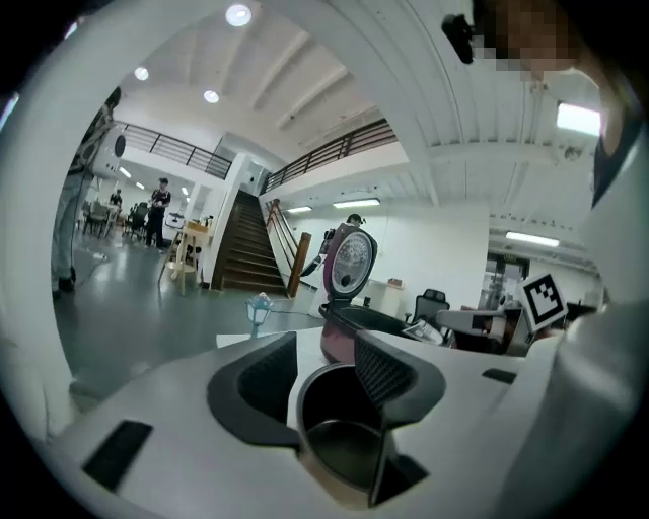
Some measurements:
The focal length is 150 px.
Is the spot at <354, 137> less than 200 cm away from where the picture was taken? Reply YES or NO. NO
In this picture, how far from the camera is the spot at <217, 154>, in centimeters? 408 cm
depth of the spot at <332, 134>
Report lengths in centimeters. 460 cm
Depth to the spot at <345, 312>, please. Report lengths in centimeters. 53 cm
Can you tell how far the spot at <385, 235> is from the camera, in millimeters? 3125 mm
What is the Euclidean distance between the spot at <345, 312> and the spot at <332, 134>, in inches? 244 in
